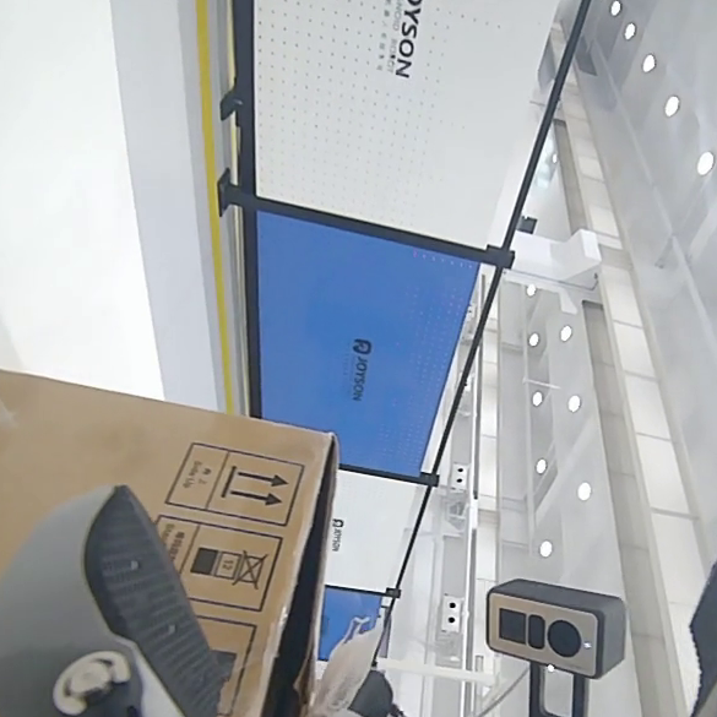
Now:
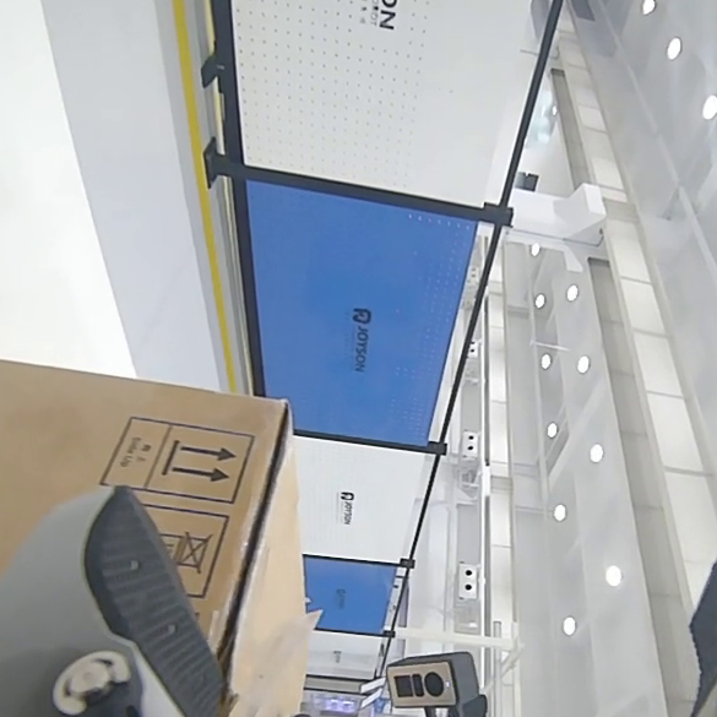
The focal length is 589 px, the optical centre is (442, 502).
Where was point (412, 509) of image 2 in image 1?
[401, 538]
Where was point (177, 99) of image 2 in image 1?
[195, 130]
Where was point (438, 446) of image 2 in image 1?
[430, 477]
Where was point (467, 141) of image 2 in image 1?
[473, 185]
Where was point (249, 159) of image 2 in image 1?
[261, 191]
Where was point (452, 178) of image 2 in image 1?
[457, 219]
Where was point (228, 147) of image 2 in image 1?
[241, 179]
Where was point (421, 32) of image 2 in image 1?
[434, 81]
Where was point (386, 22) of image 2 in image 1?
[402, 70]
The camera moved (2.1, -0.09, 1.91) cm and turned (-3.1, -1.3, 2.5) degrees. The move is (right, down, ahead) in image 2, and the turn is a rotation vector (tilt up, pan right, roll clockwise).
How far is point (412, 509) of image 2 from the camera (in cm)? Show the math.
Same point in image 1: (401, 538)
Lens distortion: small
With the camera's turn undone = (401, 538) rotated by (3.1, 1.3, -2.5) degrees = (415, 508)
Parallax in x = 415 - 412 = 3 px, too small to triangulate
Depth ~ 379.5 cm
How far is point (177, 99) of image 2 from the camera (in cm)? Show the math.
Same point in image 1: (195, 130)
Lens distortion: too large to triangulate
Depth ~ 178.2 cm
